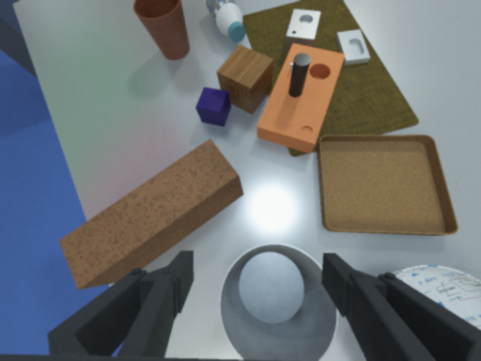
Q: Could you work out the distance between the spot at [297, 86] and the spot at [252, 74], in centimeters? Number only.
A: 7
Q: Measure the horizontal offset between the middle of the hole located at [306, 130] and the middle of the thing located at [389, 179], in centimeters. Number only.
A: 12
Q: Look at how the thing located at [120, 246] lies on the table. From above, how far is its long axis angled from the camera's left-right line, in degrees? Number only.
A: 36
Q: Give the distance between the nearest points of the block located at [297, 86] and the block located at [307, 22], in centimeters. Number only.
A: 1
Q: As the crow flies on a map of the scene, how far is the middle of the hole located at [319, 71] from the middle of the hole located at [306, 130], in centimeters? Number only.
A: 11
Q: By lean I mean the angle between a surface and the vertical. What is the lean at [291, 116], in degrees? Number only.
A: 90
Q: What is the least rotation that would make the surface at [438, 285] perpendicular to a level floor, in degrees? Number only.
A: 50
